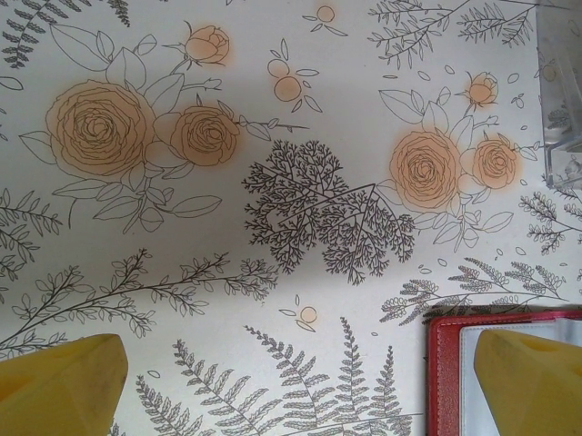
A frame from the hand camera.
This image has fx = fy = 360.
1. Looking through the gripper camera, what's the vertical distance between the gripper's aim line and the red card holder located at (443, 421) (mm)? Just the number. Use signs: + is up.
-86
2. Left of the end effector or right of it, where's the red card holder?
right
